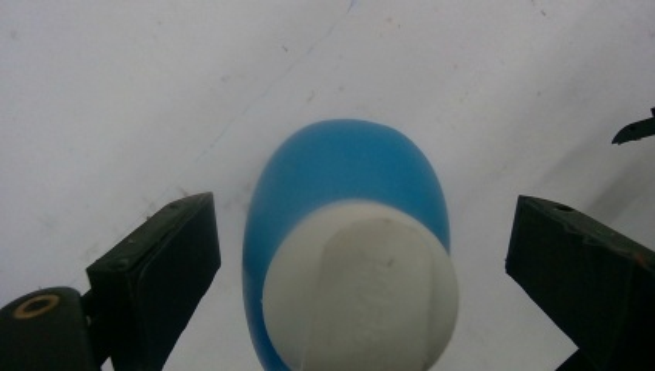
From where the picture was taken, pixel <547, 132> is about 24.3 cm away.
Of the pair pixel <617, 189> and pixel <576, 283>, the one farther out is pixel <617, 189>.
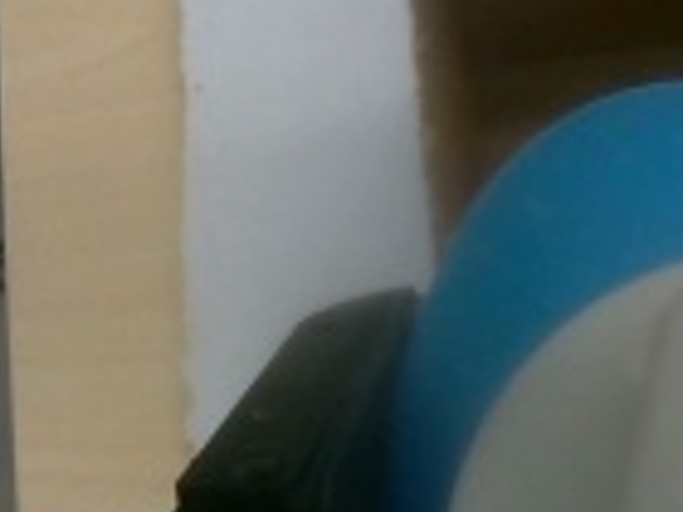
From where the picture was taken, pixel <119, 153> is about 50.7 cm away.
